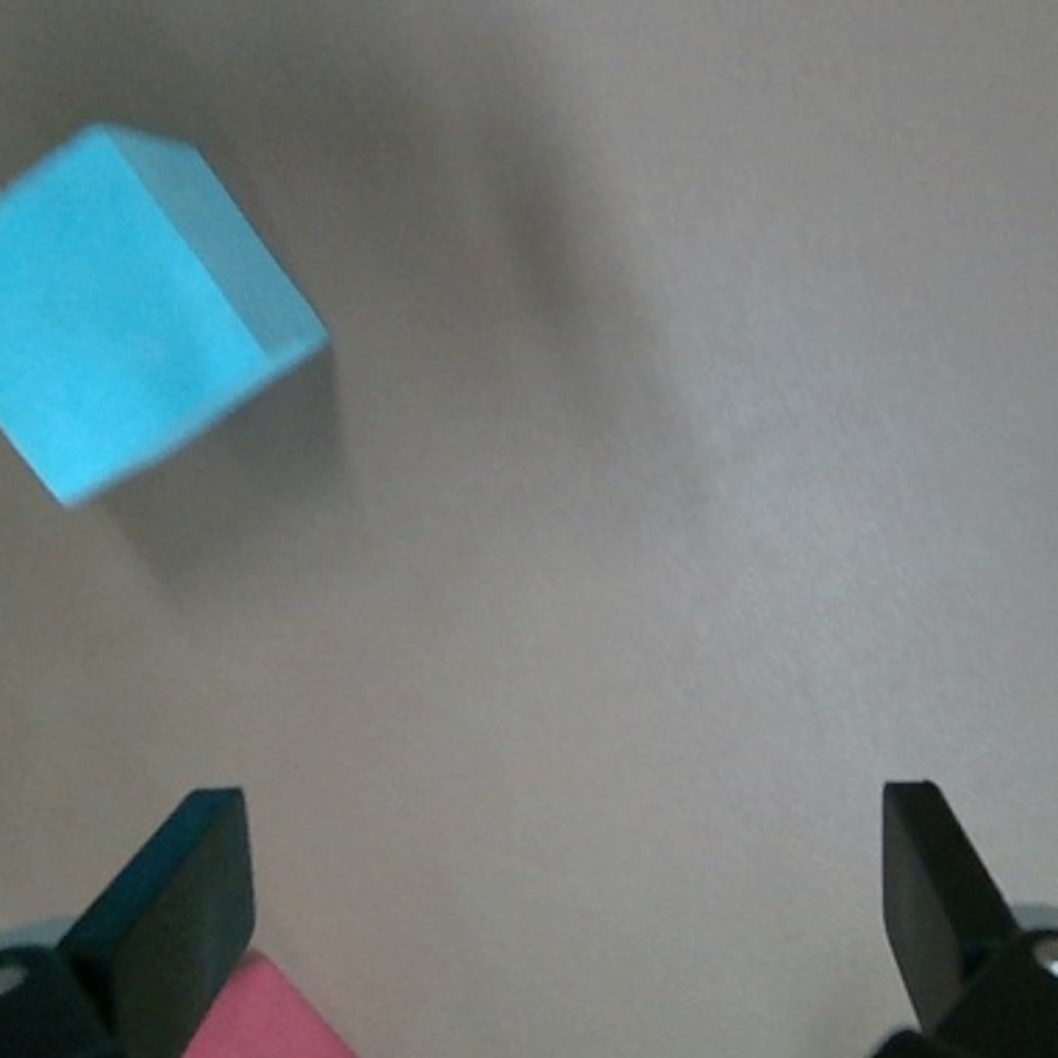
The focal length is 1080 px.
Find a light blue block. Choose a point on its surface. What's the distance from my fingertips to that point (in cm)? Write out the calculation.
Where the fingertips would meet: at (568, 798), depth ~ 16.4 cm
Light blue block: at (112, 306), depth ~ 23.3 cm
Ahead = object depth - fingertip depth = 23.3 - 16.4 = 6.9 cm
Right of the fingertips ~ -10.4 cm
Down from the fingertips ~ -8.2 cm
Distance = sqrt(ahead**2 + right**2 + down**2) = sqrt(6.9**2 + (-10.4)**2 + (-8.2)**2) = 14.9 cm
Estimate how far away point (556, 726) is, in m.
0.313
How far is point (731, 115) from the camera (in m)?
0.291
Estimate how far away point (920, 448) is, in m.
0.308
